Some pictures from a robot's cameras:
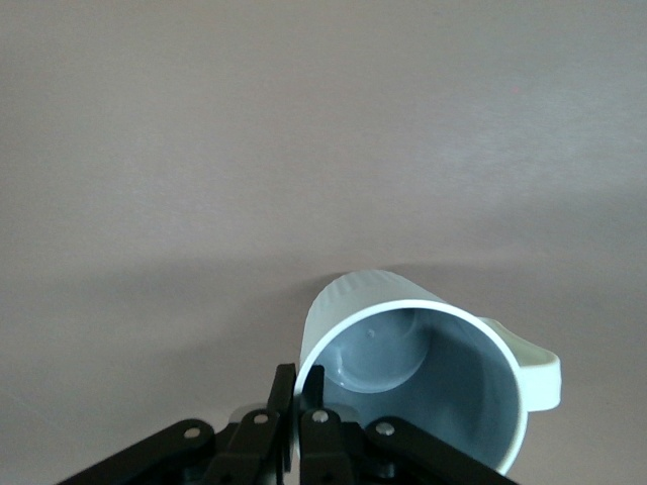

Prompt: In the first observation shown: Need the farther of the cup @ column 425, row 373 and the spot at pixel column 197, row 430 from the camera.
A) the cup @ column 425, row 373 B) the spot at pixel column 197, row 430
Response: A)

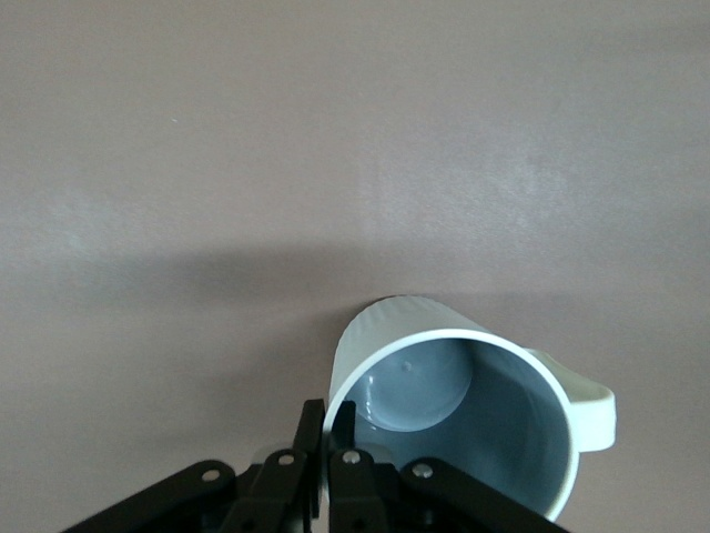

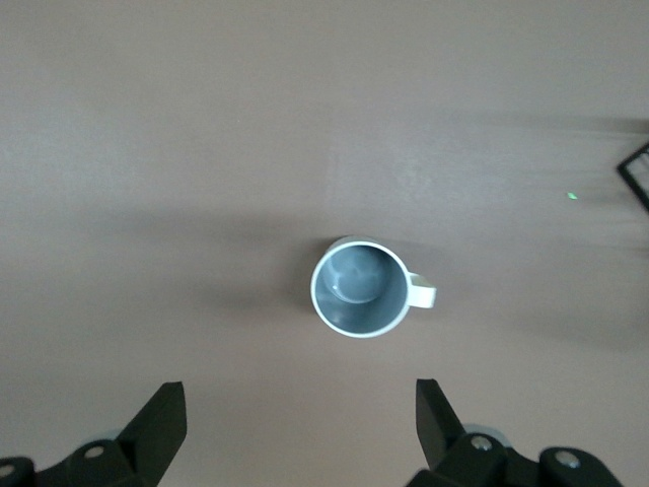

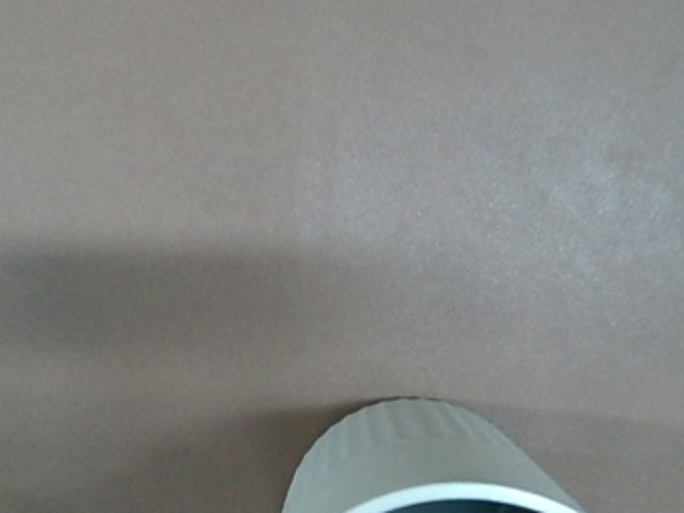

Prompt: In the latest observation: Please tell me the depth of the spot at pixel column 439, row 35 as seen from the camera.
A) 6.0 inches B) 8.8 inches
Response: B)

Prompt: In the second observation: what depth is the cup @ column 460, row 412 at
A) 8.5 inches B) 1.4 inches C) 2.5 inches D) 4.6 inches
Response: A)

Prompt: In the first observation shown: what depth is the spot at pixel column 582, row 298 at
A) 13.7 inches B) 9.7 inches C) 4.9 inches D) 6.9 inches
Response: B)

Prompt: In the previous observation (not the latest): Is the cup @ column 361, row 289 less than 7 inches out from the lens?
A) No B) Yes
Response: A)

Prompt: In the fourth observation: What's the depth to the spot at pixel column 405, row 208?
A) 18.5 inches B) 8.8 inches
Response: B)

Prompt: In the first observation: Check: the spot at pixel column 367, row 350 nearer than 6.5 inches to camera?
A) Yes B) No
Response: B)

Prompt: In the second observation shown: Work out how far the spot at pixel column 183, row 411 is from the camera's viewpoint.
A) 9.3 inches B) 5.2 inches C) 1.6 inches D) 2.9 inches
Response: A)

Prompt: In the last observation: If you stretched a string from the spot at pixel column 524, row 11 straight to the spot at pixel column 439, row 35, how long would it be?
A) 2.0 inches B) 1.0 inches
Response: B)

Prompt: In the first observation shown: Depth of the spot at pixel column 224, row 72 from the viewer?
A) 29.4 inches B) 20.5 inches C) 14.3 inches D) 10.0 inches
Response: D)

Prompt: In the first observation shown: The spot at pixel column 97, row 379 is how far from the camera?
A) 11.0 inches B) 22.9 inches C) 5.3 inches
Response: A)

